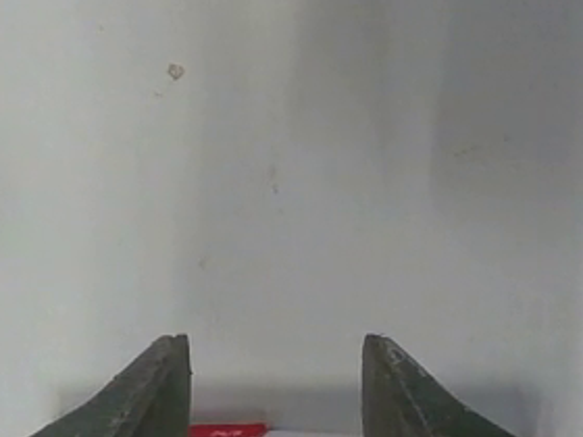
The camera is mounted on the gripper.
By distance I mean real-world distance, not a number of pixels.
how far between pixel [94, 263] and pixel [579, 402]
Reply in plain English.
The distance separating pixel [94, 263] and pixel [579, 402] is roughly 123 mm.
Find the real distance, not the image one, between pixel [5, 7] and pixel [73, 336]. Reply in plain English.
The actual distance between pixel [5, 7] and pixel [73, 336] is close to 90 mm.
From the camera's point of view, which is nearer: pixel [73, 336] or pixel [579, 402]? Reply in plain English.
Depth-wise, of pixel [73, 336] and pixel [579, 402], the nearer is pixel [579, 402].
